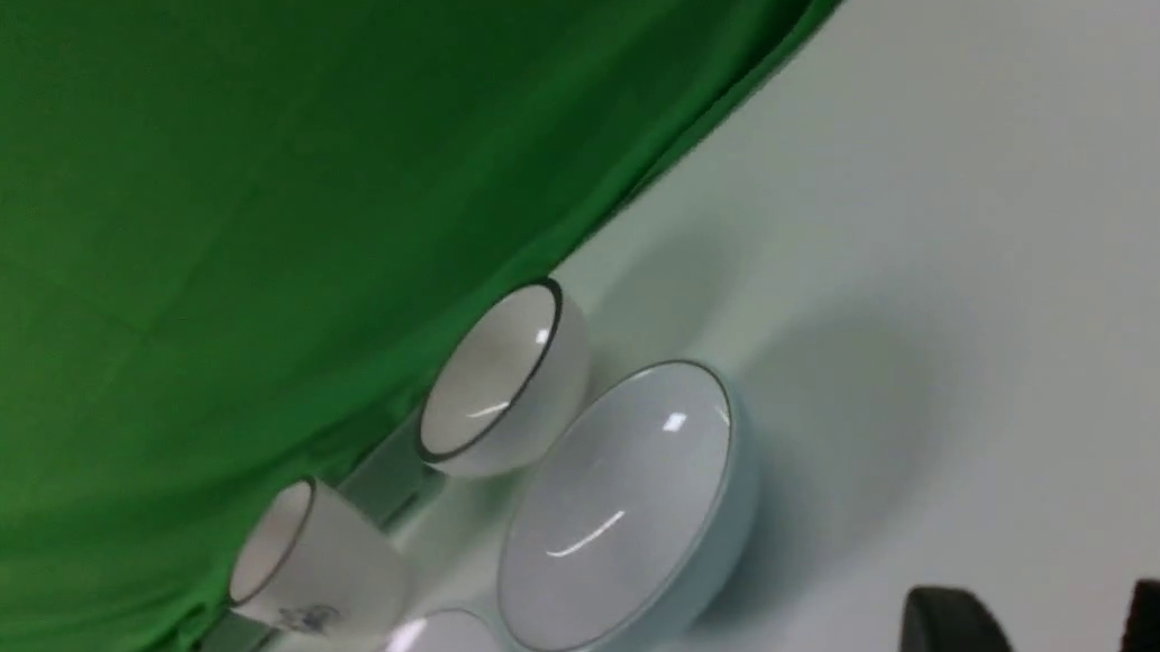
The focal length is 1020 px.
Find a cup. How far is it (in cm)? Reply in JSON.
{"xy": [318, 575], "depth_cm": 51.3}
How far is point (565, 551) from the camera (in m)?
0.449
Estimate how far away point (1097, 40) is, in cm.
40.5
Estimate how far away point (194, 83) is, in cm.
59.1
